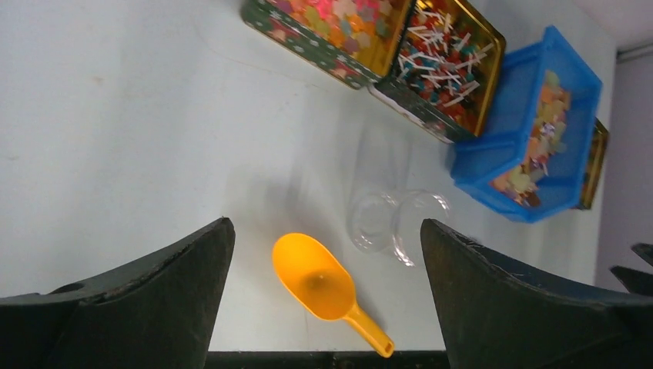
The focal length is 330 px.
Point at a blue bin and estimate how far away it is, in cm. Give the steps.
Position in the image: (488, 155)
Opposite edges: (496, 210), (581, 58)
Apparent span = √((581 − 496)² + (210 − 58)²) = 174 px
Real span ≈ 25.3 cm
Distance from the camera = focal length × real span ÷ apparent span = 330 × 25.3 ÷ 174 = 48.0 cm
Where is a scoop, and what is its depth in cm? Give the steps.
Position in the image: (316, 280)
Opposite edges: (316, 316), (352, 279)
Apparent span = √((352 − 316)² + (316 − 279)²) = 52 px
Real span ≈ 5.6 cm
Distance from the camera = focal length × real span ÷ apparent span = 330 × 5.6 ÷ 52 = 35.5 cm
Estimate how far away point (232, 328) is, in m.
0.349
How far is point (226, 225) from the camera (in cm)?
13.7
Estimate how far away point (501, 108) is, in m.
0.464
